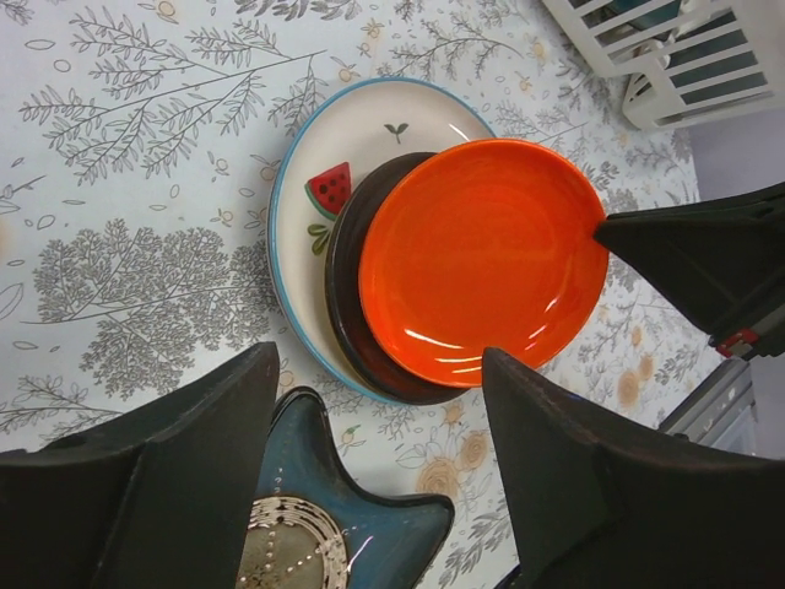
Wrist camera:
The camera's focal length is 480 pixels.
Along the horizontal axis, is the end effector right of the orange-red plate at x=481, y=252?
No.

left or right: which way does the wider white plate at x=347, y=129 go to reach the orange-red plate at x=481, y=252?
Right.

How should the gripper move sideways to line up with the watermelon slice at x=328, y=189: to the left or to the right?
Left.

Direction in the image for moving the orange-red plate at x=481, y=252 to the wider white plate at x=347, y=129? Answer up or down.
Up.

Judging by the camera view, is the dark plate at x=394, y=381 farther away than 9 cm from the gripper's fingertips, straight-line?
Yes.

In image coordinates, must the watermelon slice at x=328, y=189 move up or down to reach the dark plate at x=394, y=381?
Down.

